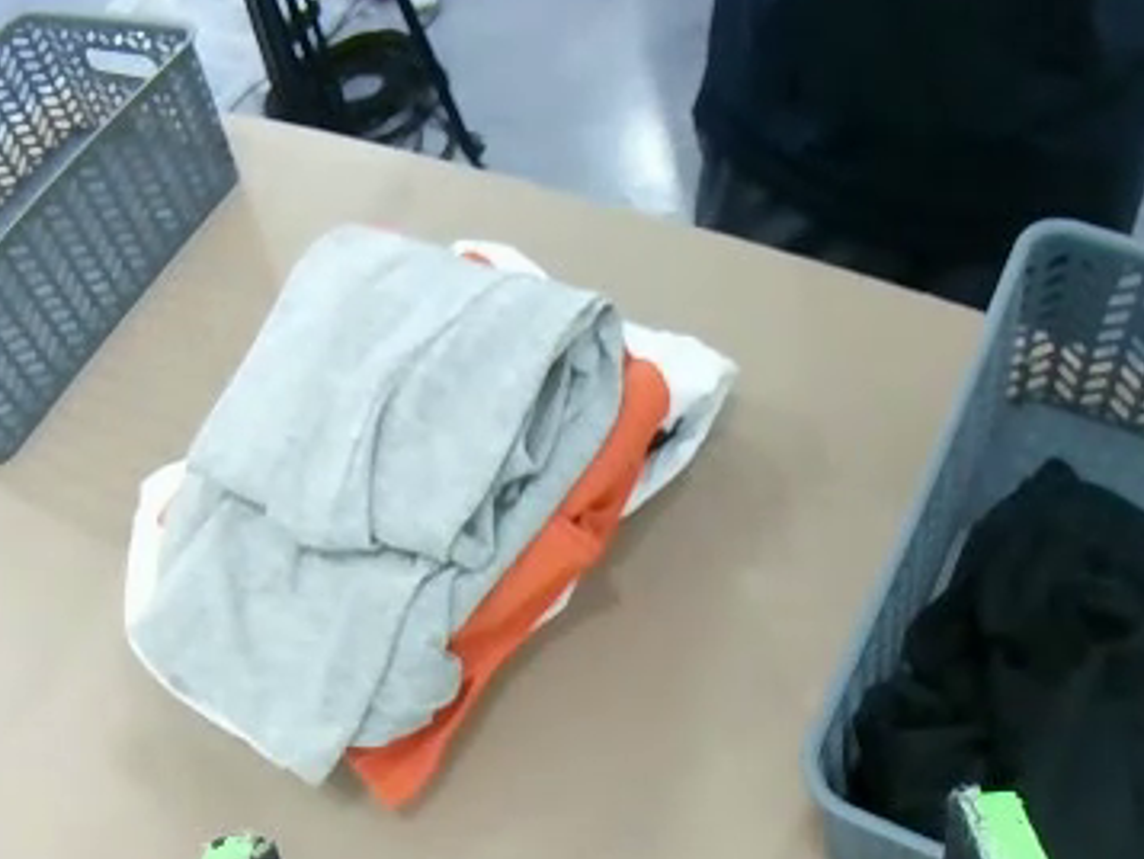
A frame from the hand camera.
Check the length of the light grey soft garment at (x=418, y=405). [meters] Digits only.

0.240

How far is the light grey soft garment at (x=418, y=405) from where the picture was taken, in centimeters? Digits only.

49.1

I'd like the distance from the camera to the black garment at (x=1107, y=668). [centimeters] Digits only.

46.4

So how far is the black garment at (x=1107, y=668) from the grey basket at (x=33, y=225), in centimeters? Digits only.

63.0

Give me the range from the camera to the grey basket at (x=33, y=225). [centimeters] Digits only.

61.0

